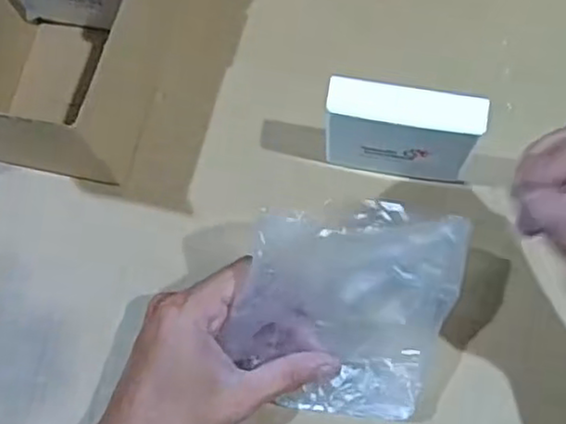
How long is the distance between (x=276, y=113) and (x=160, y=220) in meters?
0.104

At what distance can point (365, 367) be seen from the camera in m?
0.378

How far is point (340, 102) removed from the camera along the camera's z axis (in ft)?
1.193

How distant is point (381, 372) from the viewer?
1.227 ft

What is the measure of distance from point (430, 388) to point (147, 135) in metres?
0.243

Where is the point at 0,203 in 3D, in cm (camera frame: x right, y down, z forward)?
(-18.5, -0.5, 44.8)

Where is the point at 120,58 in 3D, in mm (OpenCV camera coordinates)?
(-109, -103, 462)

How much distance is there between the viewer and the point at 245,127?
452mm

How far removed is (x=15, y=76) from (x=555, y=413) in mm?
410

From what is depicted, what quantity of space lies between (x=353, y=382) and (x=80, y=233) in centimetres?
19.9

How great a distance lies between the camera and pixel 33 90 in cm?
46.9

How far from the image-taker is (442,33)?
1.507 ft

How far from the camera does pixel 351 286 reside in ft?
1.181

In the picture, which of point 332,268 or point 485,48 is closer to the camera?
point 332,268

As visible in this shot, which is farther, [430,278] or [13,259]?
[13,259]

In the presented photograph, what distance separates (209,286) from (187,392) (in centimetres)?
5.6

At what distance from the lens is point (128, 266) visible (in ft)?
1.419

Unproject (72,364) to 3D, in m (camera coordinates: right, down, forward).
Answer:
(-0.130, 0.095, 0.418)

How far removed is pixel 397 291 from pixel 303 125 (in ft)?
0.479

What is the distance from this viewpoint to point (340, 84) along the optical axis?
36.6 centimetres

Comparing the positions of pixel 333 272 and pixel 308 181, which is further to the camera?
pixel 308 181
